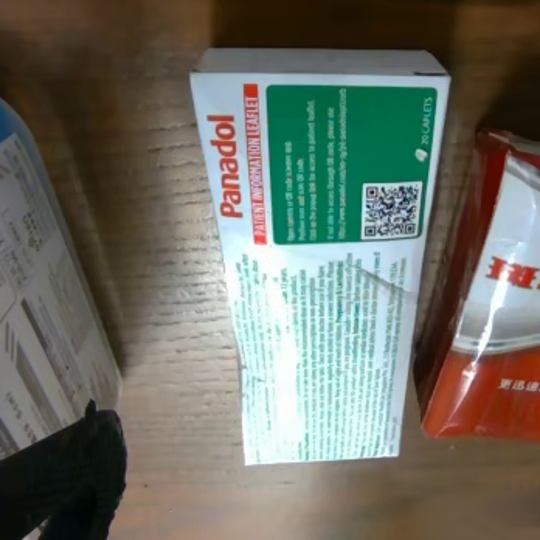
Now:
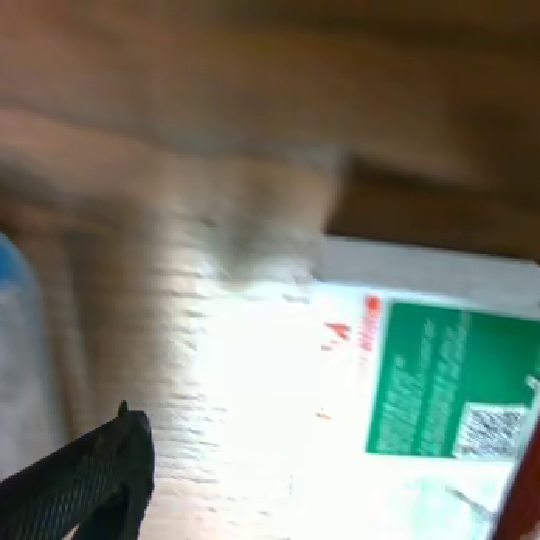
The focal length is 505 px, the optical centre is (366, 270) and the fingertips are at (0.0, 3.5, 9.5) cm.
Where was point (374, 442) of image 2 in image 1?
[284, 233]
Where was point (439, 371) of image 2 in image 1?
[329, 153]
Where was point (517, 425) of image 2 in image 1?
[413, 200]
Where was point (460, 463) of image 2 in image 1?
[366, 244]
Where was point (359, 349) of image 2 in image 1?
[246, 139]
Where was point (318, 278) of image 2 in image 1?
[195, 72]
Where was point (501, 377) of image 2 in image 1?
[391, 153]
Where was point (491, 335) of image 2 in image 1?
[371, 110]
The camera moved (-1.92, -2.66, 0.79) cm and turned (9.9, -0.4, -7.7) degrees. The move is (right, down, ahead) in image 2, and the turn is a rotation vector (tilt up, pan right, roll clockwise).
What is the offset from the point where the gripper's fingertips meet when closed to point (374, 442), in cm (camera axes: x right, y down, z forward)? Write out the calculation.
Match in image 1: (284, 233)
Lens distortion: small
With the camera's turn undone = (284, 233) rotated by (-9.9, 0.4, 7.7) degrees = (287, 310)
Disparity in y = 310 - 442 = -132 px
Pixels from centre = 310 - 270 = 40 px
Depth = (focal length * move down - pixels from centre * move ahead) / disparity = (505 * (-2.66) - 40 * 0.79) / (-132) = (-1343.3 - 31.6) / (-132) = -1374.9 / (-132) = 10.4 cm
Right of the camera = (x - centre x) * depth / focal length = (374 - 366) * 10.4 / 505 = 0.2 cm
Down from the camera = (y - centre y) * depth / focal length = (442 - 270) * 10.4 / 505 = 3.5 cm
From the fingertips = (right, down, depth) - fingertips = (0.2, 3.5, 10.4) - (0.0, 3.5, 9.5) = (0.2, 0.0, 0.9) cm
Would closing now pinch that exact spot? maybe
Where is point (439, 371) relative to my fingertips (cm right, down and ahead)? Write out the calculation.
Match in image 1: (329, 153)
Lens distortion: small
With the camera's turn undone = (329, 153) rotated by (-9.9, 0.4, 7.7) degrees = (343, 239)
Disparity in y = 239 - 371 = -132 px
Pixels from centre = 239 - 270 = -31 px
Depth = (focal length * move down - pixels from centre * move ahead) / disparity = (505 * (-2.66) - (-31) * 0.79) / (-132) = (-1343.3 - (-24.49)) / (-132) = -1318.81 / (-132) = 10.0 cm
Right of the camera = (x - centre x) * depth / focal length = (439 - 366) * 10.0 / 505 = 1.4 cm
Down from the camera = (y - centre y) * depth / focal length = (371 - 270) * 10.0 / 505 = 2.0 cm
From the fingertips = (right, down, depth) - fingertips = (1.4, 2.0, 10.0) - (0.0, 3.5, 9.5) = (1.4, -1.5, 0.5) cm
Would closing now pinch that exact spot? maybe
